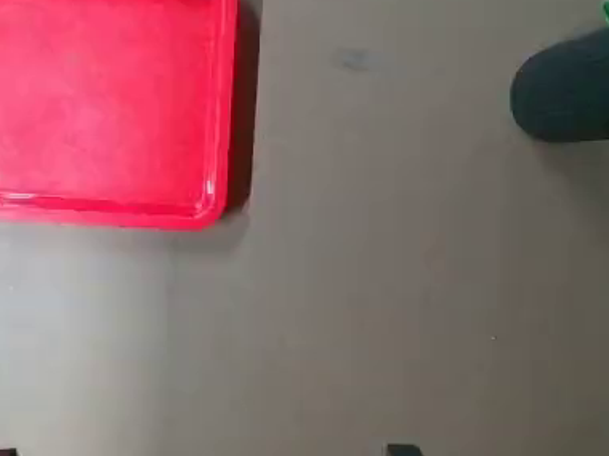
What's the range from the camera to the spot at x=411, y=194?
around 65.0 cm
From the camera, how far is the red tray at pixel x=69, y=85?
around 61.2 cm
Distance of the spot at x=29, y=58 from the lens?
around 60.6 cm
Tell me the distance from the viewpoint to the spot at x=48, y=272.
around 63.3 cm
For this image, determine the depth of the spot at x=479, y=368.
around 67.7 cm
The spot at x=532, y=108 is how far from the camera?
around 60.2 cm
